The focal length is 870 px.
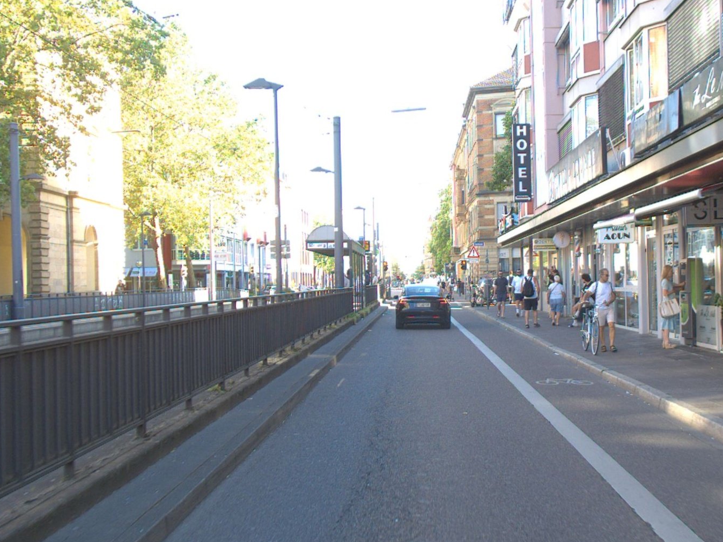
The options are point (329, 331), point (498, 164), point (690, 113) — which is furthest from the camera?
point (498, 164)

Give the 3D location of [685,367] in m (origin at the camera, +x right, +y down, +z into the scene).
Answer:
(5.19, 1.47, 13.51)

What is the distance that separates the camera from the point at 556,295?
26892 millimetres

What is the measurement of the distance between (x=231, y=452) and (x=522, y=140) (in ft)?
94.8

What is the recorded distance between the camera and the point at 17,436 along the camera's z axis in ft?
15.4

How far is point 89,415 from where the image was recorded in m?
5.69

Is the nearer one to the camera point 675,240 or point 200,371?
point 200,371

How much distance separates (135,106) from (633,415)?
212ft

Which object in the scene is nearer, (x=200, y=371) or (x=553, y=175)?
(x=200, y=371)

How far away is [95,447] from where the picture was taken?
227 inches

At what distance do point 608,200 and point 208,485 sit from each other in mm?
15913

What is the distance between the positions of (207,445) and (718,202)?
401 inches

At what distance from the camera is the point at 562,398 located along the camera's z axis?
11.3 metres

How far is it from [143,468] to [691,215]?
1088 cm

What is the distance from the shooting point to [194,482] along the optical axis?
20.2 ft

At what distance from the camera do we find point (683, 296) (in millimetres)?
17160

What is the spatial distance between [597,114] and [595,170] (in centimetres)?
481

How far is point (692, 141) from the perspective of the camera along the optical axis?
44.0 feet

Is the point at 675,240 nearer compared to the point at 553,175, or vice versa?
the point at 675,240

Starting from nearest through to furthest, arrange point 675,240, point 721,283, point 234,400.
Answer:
1. point 234,400
2. point 721,283
3. point 675,240

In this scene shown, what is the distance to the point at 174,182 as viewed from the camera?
64.2 m

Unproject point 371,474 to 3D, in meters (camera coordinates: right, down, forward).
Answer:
(0.08, 1.57, 7.03)

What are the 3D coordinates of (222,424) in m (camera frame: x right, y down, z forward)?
(-1.34, 1.42, 8.54)
